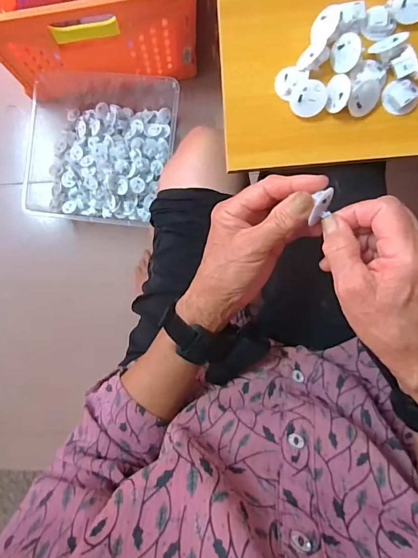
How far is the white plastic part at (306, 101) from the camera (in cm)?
36.8
